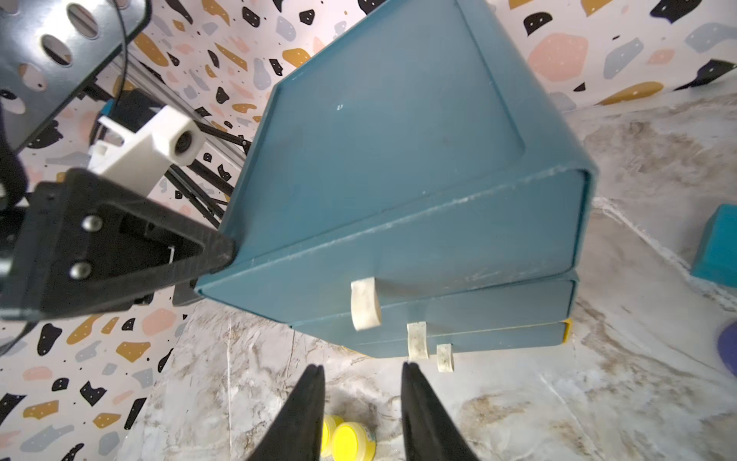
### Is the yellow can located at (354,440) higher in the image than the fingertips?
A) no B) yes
A)

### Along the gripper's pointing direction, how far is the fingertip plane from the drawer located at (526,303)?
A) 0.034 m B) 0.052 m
B)

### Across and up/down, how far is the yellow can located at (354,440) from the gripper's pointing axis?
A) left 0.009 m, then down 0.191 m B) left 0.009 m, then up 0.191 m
A)

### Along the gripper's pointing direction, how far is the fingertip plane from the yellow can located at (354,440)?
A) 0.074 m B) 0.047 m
A)

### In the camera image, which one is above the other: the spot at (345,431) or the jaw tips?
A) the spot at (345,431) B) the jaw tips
B)

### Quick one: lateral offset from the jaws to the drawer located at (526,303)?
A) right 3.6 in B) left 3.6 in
A)

